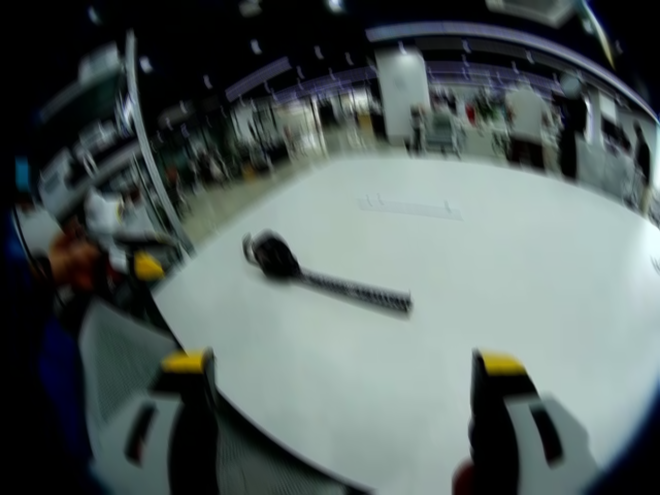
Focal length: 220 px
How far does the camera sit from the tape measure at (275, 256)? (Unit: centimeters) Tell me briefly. Roughly 40.0 centimetres from the viewpoint.
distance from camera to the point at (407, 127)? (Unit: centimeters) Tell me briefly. Maybe 451.6 centimetres.
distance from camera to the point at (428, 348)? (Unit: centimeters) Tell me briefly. 26.1 centimetres or so.
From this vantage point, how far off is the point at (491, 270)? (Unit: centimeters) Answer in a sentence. The depth is 33.5 centimetres.
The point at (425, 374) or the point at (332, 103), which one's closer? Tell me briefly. The point at (425, 374), it seems.
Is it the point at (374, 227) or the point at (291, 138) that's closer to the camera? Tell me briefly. Should be the point at (374, 227).
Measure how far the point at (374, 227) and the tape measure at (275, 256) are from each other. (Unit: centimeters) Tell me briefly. 24.7 centimetres
